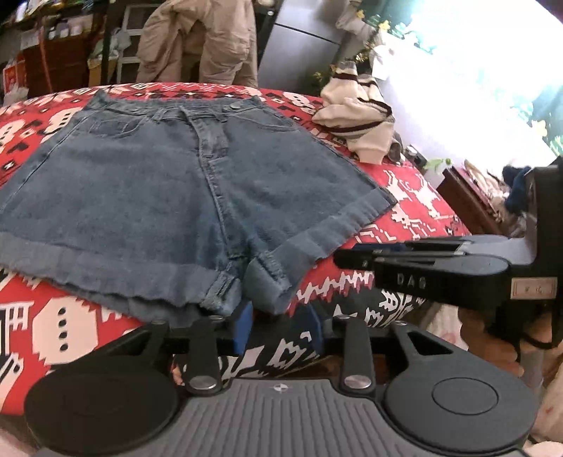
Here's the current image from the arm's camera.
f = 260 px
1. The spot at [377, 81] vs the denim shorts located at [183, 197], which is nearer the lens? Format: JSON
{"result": "denim shorts located at [183, 197]"}
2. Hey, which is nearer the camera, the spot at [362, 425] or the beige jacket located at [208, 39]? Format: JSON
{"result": "spot at [362, 425]"}
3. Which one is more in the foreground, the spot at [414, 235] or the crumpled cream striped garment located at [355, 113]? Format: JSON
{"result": "spot at [414, 235]"}
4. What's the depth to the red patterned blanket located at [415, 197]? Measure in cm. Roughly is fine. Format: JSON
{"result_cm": 43}
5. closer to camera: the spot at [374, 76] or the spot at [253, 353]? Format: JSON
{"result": "spot at [253, 353]"}
